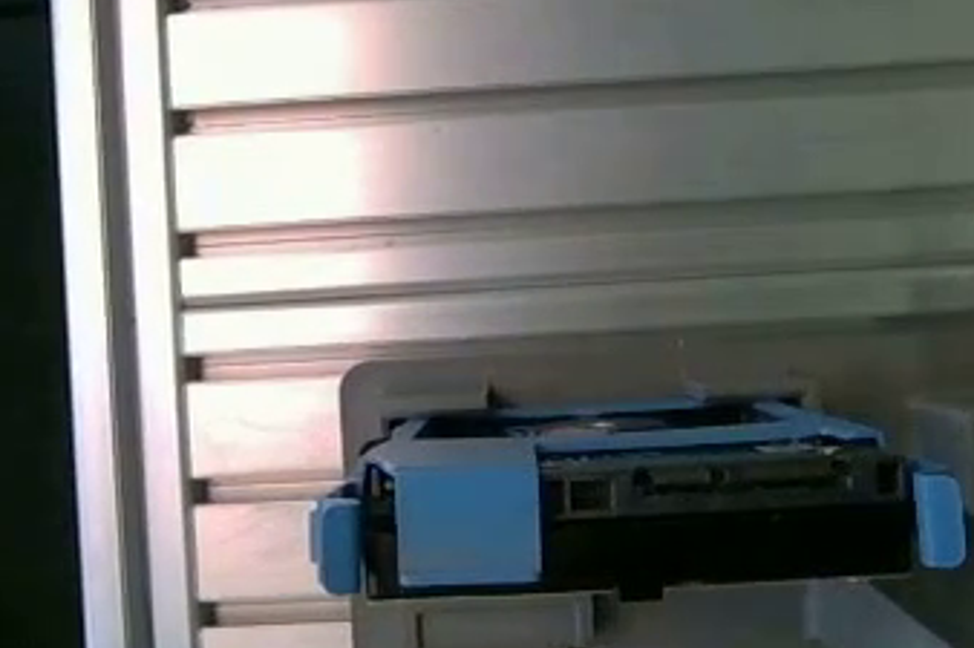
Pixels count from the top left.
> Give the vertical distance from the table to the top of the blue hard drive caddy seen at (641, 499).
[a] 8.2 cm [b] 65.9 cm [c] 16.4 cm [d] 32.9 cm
[c]
